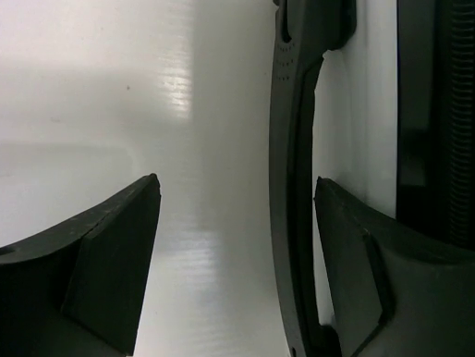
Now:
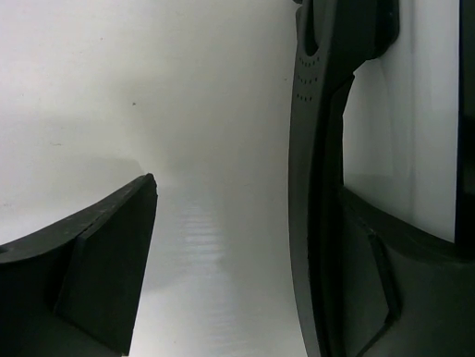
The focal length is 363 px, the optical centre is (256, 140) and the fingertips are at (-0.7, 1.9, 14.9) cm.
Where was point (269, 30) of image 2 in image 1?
[252, 28]
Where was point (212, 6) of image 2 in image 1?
[202, 5]
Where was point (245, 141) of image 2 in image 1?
[229, 127]
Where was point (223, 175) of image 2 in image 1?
[208, 158]
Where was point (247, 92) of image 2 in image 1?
[232, 84]
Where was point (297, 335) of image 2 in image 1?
[276, 325]
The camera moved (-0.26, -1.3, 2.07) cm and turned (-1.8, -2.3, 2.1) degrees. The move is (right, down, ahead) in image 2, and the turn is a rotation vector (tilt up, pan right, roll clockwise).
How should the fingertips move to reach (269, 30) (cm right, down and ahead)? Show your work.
In image 1: (252, 28)
Lens distortion: small, but there's too little parallax to triangulate reliably
Estimated depth ≈ 16.8 cm
Right of the camera = (x - centre x) · depth / focal length = (269 - 256) · 16.8 / 363 = 0.6 cm
Down from the camera = (y - centre y) · depth / focal length = (30 - 140) · 16.8 / 363 = -5.1 cm
From the fingertips = (right, down, depth) - fingertips = (0.6, -5.1, 16.8) - (-0.7, 1.9, 14.9) = (1.3, -7.0, 1.9) cm
Between the fingers? no
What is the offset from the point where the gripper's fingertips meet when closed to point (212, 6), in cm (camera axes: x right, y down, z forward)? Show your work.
In image 1: (202, 5)
Lens distortion: small, but there's too little parallax to triangulate reliably
Estimated depth ≈ 15.7 cm
Right of the camera = (x - centre x) · depth / focal length = (212 - 256) · 15.7 / 363 = -1.9 cm
Down from the camera = (y - centre y) · depth / focal length = (6 - 140) · 15.7 / 363 = -5.8 cm
From the fingertips = (right, down, depth) - fingertips = (-1.9, -5.8, 15.7) - (-0.7, 1.9, 14.9) = (-1.2, -7.7, 0.8) cm
Between the fingers? no
